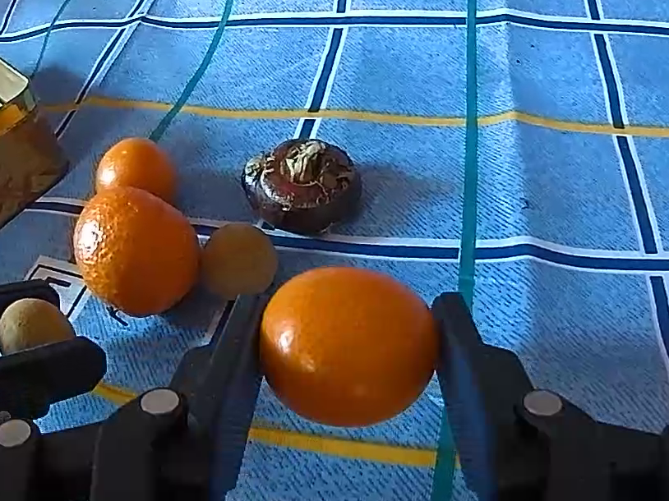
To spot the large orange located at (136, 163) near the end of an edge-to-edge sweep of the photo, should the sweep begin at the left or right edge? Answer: Right.
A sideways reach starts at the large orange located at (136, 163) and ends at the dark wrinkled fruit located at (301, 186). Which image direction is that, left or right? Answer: Right.
